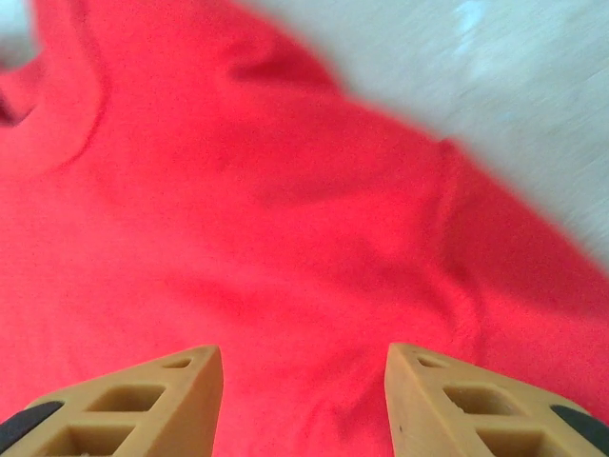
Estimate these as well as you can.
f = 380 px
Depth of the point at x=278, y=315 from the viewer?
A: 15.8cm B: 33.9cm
A: 15.8cm

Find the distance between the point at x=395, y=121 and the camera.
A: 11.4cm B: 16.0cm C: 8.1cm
A: 11.4cm

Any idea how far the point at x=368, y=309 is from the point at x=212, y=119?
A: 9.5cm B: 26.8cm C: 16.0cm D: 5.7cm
A: 9.5cm

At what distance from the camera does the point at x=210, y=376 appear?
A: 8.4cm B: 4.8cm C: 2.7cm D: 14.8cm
A: 8.4cm

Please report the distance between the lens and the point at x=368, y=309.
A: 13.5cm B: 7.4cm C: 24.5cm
A: 13.5cm

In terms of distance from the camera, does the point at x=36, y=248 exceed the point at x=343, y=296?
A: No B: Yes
B: Yes

